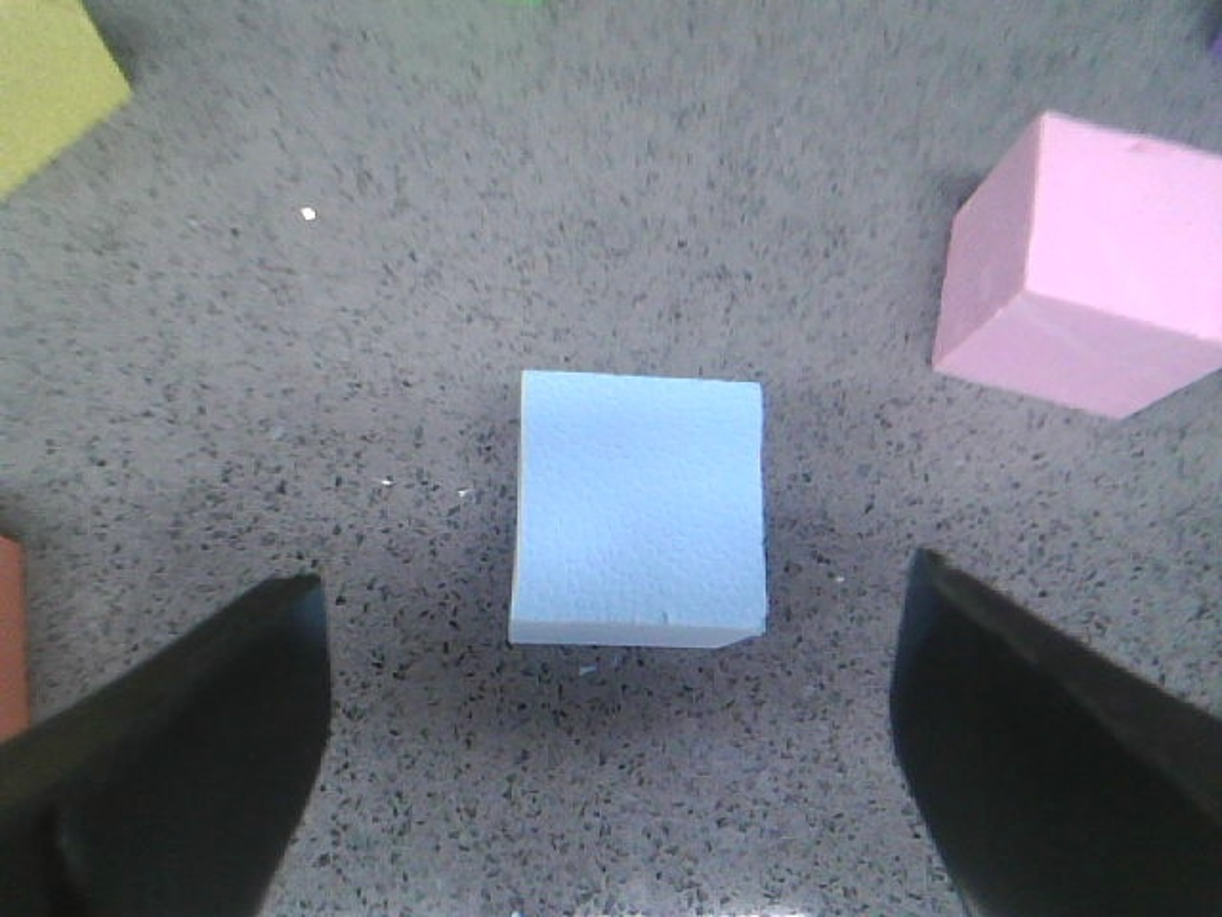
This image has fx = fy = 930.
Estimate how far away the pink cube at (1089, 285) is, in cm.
27.1
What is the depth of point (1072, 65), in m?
0.350
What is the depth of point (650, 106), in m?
0.328
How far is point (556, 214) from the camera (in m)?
0.311
